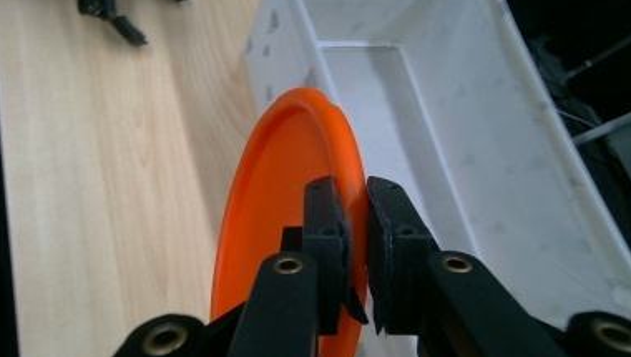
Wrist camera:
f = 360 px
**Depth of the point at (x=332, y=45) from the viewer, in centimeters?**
54.7 cm

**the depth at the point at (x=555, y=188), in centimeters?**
40.9 cm

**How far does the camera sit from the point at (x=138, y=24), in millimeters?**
460 mm

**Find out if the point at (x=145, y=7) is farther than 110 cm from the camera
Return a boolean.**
false

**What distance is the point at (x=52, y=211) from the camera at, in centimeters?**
36.2 cm

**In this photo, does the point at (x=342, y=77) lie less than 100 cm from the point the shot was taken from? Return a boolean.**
true

